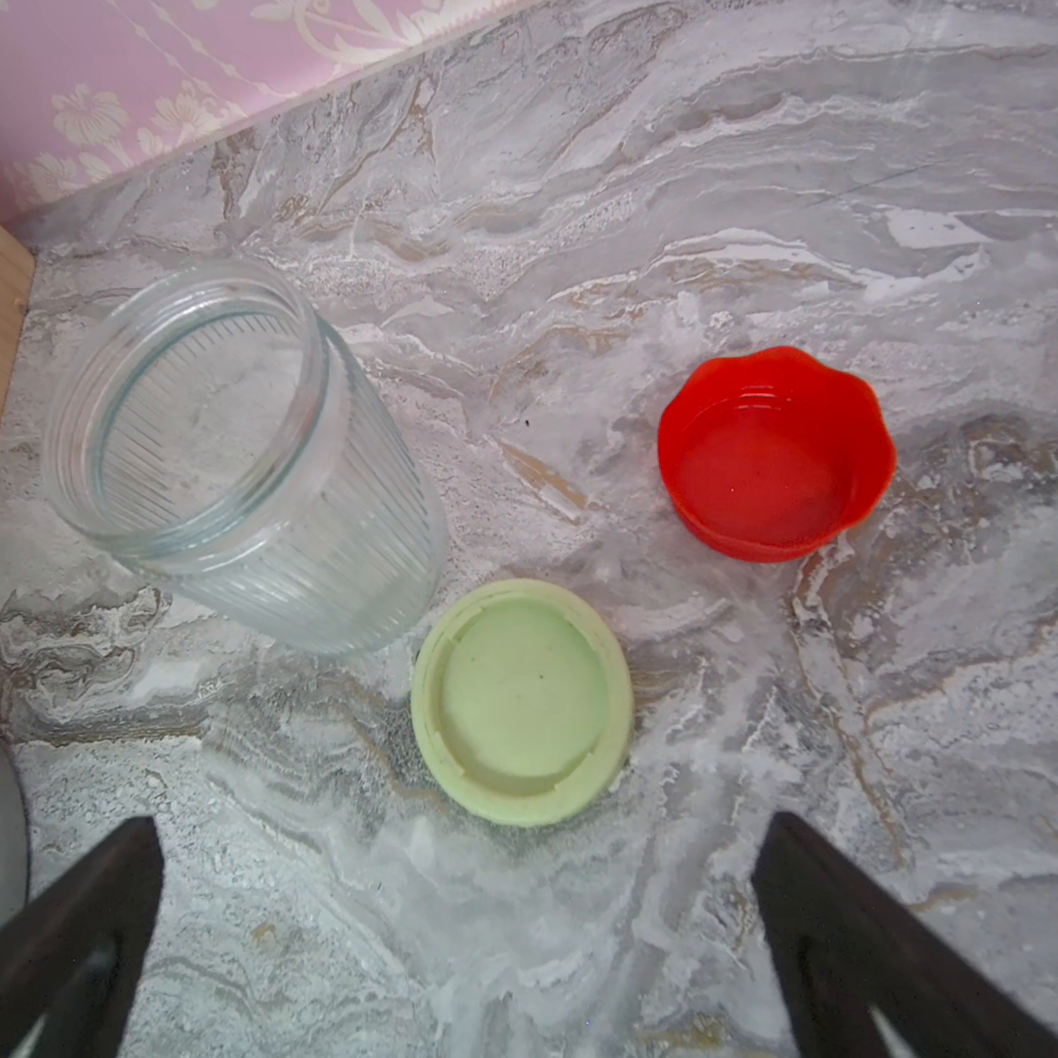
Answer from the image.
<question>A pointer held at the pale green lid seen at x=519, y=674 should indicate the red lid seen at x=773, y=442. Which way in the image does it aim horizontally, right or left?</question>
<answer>Right.</answer>
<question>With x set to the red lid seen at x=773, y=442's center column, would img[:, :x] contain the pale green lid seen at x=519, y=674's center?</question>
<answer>Yes.</answer>
